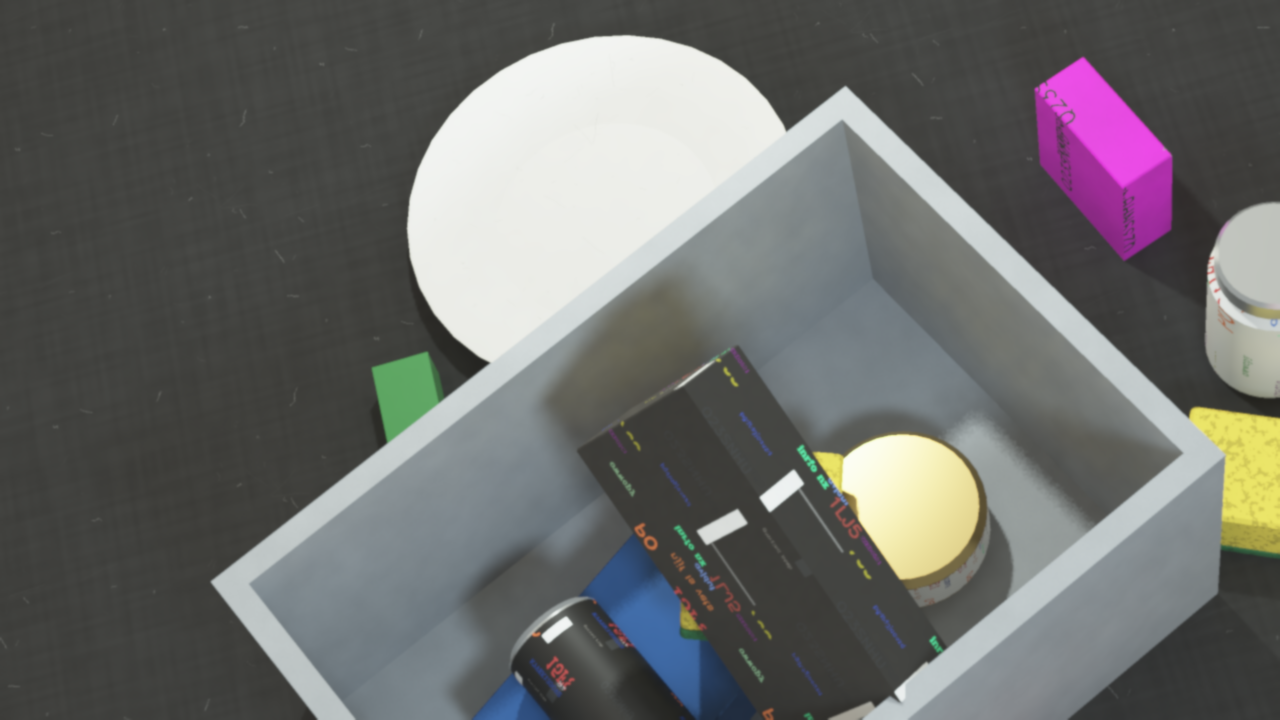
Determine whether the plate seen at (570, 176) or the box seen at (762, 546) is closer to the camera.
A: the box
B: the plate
A: the box
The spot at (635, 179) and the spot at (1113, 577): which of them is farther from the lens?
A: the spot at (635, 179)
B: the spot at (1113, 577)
A: the spot at (635, 179)
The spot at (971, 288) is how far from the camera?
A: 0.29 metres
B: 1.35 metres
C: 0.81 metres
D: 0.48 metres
B: 1.35 metres
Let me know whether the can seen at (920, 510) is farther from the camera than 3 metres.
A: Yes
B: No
B: No
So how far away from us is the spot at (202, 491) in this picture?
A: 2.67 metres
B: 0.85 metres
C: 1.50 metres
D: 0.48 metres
C: 1.50 metres
